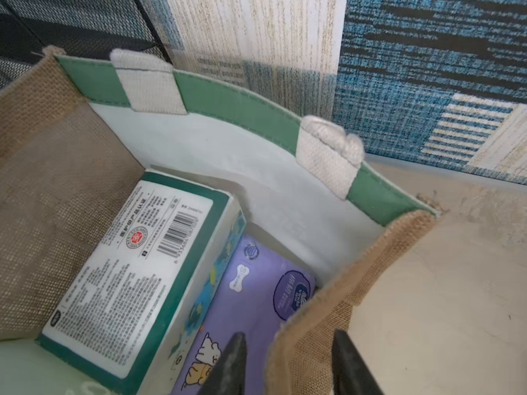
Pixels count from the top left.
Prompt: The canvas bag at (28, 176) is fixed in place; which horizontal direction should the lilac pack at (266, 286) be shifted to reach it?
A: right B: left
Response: B

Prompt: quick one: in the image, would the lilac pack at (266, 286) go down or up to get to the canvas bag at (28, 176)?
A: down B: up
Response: B

